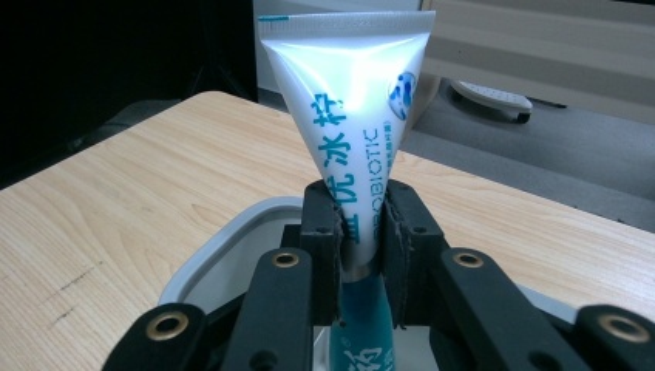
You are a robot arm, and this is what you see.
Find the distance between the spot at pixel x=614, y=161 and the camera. It's about 146.6 cm away.
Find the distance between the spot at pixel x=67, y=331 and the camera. It's about 20.9 cm away.
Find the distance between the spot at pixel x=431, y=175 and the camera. It's about 34.4 cm away.
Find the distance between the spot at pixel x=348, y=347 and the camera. It's about 9.4 cm away.
